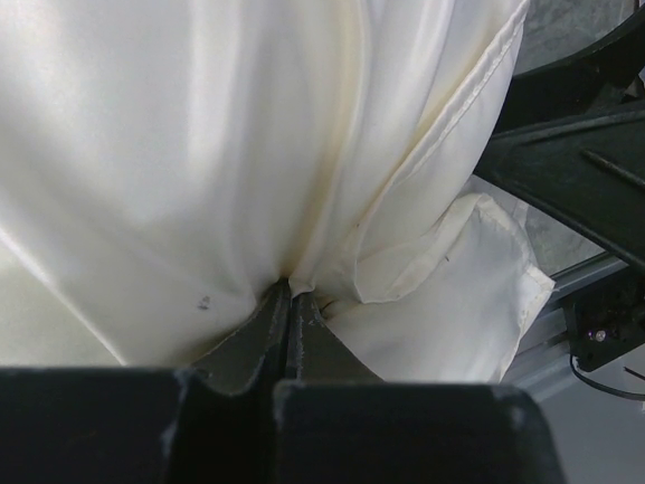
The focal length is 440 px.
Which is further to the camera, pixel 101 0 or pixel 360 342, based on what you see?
pixel 360 342

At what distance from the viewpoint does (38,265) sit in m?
0.119

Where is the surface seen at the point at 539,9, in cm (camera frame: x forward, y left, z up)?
(33.0, -16.3, 17.5)

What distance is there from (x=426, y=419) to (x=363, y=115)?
10.3 cm

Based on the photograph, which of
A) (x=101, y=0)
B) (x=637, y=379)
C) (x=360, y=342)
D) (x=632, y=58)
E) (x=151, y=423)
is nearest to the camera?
(x=151, y=423)

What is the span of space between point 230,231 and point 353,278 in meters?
0.039

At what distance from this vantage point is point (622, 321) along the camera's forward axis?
37.8 centimetres

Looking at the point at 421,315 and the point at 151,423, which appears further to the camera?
the point at 421,315

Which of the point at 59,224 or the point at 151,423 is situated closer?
the point at 151,423

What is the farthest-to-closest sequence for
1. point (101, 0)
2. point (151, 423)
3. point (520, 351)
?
point (520, 351)
point (101, 0)
point (151, 423)

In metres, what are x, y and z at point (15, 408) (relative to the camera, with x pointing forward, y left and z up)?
(0.031, 0.023, -0.012)

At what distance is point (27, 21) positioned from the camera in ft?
0.368

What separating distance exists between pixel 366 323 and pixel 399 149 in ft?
0.184

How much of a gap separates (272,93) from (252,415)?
93 millimetres

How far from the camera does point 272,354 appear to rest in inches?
3.44

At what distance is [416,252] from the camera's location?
14.5cm

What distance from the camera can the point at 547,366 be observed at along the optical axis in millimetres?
369

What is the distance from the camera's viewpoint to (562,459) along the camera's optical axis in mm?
387

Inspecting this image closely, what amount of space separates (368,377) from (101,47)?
0.354 ft

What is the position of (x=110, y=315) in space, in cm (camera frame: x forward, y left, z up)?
(12.4, 6.1, -2.1)

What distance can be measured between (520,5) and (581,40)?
0.881 feet

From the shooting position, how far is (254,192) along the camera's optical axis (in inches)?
4.82

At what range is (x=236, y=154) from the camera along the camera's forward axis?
0.393 feet
